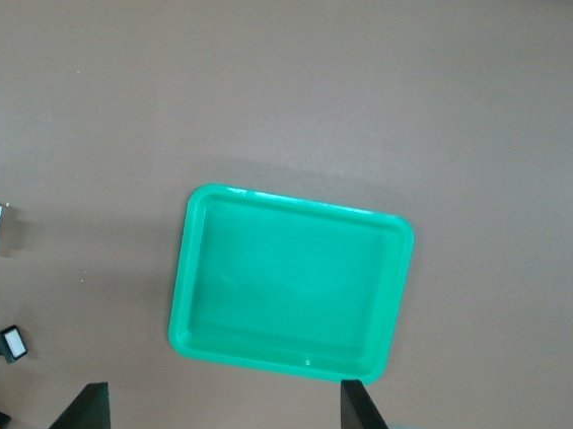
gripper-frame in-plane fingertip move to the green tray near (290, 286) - right 76 millimetres; down 55 millimetres
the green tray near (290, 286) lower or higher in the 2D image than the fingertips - higher
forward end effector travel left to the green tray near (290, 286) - 439 millimetres
